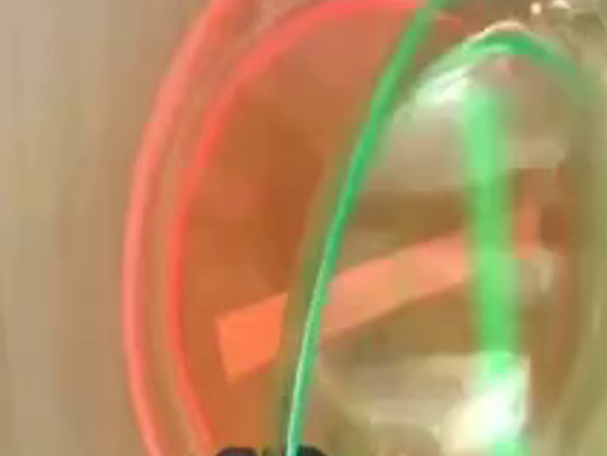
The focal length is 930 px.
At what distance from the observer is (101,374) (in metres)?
0.164

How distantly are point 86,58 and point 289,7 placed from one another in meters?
0.046

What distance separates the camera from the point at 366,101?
19.9 cm

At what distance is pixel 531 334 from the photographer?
0.233 meters

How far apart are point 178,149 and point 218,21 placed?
0.026 m

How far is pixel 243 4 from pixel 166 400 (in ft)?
0.253

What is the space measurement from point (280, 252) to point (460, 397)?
61 mm

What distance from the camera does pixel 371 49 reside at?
7.92 inches

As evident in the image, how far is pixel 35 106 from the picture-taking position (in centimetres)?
15.6

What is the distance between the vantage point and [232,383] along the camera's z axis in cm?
18.3

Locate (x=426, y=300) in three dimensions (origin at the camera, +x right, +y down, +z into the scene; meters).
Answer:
(0.027, 0.017, 0.209)

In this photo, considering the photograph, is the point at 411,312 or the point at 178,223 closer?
the point at 178,223

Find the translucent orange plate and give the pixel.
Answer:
(203, 289)

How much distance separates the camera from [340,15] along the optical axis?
19.6cm

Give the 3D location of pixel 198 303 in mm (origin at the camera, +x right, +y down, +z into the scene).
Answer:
(-21, 15, 178)

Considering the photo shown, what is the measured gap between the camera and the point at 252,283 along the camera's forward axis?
186mm
